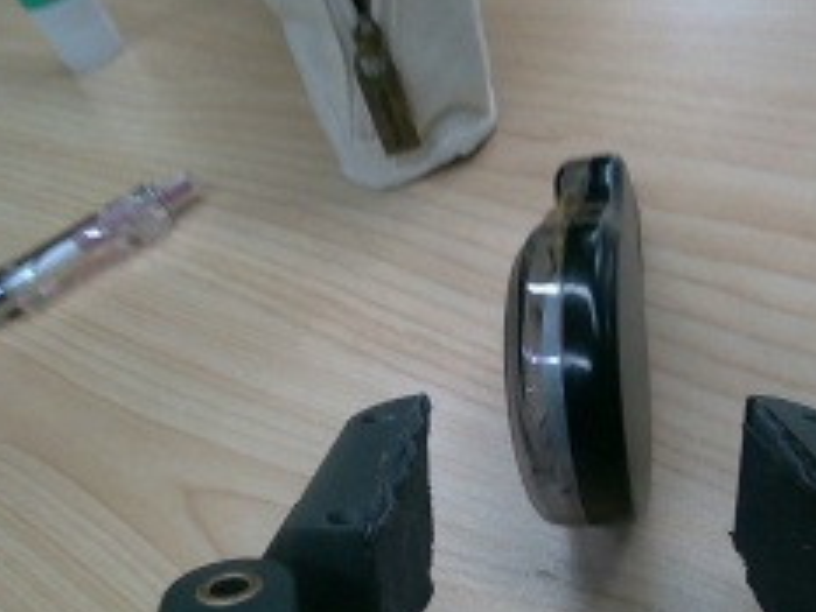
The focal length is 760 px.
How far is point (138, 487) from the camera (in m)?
0.166
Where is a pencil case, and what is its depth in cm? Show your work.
Location: (386, 50)
Edge pixels: (311, 91), (488, 63)
Size in pixels = √((488 − 311)² + (91 − 63)²) = 179 px
True size ≈ 4.5 cm
Distance = focal length × true size ÷ size in pixels = 760 × 4.5 ÷ 179 = 19.1 cm
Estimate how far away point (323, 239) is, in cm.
20.3
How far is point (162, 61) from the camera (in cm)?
29.3
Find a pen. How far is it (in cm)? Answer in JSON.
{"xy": [124, 225], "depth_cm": 21.7}
